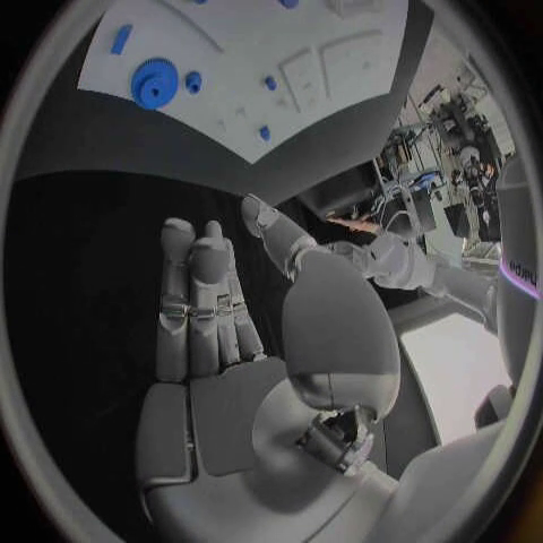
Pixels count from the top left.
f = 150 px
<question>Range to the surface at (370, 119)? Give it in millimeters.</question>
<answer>287 mm</answer>
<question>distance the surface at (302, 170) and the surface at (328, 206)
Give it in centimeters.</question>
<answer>115.5 cm</answer>
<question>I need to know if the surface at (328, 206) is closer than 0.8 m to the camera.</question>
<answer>no</answer>
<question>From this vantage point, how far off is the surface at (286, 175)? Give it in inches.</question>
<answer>21.2 in</answer>
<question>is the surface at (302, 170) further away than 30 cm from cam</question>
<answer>yes</answer>
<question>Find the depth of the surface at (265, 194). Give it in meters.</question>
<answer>0.640 m</answer>
